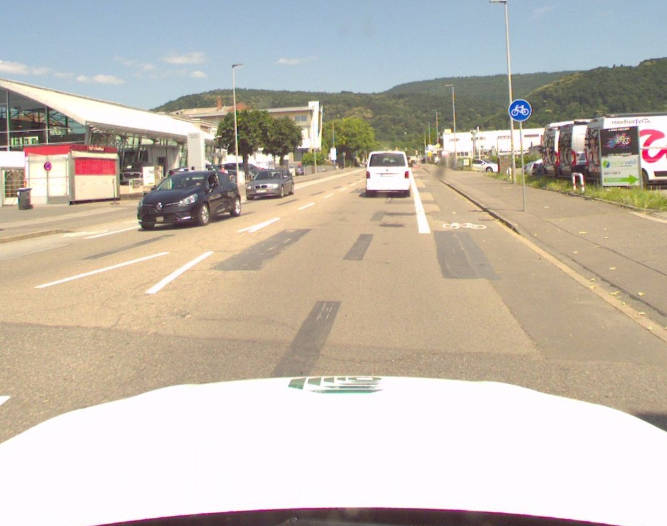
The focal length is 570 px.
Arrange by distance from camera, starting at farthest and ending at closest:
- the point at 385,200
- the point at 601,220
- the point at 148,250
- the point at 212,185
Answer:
the point at 385,200, the point at 212,185, the point at 601,220, the point at 148,250

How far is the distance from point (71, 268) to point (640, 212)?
1195cm

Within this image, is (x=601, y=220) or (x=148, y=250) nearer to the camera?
(x=148, y=250)

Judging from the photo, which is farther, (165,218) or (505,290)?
(165,218)

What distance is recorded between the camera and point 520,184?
26554mm

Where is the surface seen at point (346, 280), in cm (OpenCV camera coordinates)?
(16, 19, 778)

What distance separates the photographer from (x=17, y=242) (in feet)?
46.3

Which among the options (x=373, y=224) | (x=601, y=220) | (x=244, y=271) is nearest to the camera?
(x=244, y=271)

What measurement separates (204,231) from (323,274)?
625 centimetres

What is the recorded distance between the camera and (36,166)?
85.3ft

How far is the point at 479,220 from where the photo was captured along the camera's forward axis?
1515 cm

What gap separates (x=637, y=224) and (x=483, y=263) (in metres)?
4.65

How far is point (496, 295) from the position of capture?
6.99m

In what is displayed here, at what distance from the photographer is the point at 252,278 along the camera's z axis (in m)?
7.82

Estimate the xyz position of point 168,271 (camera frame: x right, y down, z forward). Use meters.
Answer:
(-2.40, 0.10, 8.39)

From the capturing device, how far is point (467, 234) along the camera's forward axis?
12356mm

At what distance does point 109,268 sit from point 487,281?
18.4 ft

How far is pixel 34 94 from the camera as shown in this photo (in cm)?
3786

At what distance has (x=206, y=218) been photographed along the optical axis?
14.7 m

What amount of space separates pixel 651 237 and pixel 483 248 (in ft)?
9.10

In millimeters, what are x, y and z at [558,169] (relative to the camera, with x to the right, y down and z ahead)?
(9531, -3935, 24050)

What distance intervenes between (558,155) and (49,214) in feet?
68.1
